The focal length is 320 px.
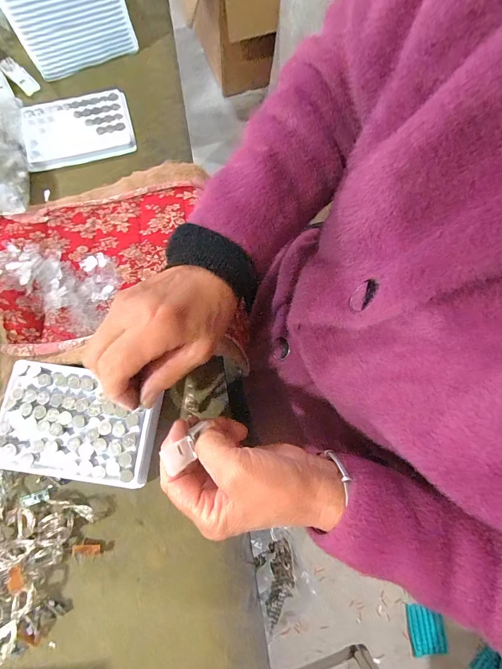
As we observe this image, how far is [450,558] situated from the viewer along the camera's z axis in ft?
0.68

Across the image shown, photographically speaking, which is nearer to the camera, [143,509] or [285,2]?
[143,509]

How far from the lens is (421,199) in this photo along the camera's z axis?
0.22m

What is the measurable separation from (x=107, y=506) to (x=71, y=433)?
78 mm

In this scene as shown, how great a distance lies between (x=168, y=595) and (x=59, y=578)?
0.10 m

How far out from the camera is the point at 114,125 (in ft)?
1.36

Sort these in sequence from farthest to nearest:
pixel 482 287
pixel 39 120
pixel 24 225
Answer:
pixel 39 120, pixel 24 225, pixel 482 287

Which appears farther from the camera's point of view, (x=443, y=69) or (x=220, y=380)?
(x=220, y=380)

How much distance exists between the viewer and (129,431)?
26.2 centimetres

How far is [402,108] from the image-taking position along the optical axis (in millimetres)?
240

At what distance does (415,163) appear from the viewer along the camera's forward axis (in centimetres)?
21.6

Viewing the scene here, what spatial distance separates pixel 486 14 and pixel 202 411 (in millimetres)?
309

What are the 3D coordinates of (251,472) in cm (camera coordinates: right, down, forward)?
(0.0, 9.2, 19.5)

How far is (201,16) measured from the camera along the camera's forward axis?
1.38 meters

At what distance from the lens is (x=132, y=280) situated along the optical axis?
0.34 m

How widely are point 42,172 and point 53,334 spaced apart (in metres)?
0.21

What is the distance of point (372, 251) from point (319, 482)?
0.18m

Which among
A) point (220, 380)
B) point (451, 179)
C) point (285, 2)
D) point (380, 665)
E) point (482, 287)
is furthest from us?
point (285, 2)

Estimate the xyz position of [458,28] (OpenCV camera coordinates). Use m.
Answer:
(0.108, -0.158, 0.201)

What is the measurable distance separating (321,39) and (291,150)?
0.09 metres

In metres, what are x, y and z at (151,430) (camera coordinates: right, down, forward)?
(-0.091, 0.090, 0.271)

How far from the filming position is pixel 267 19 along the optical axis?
4.622 feet
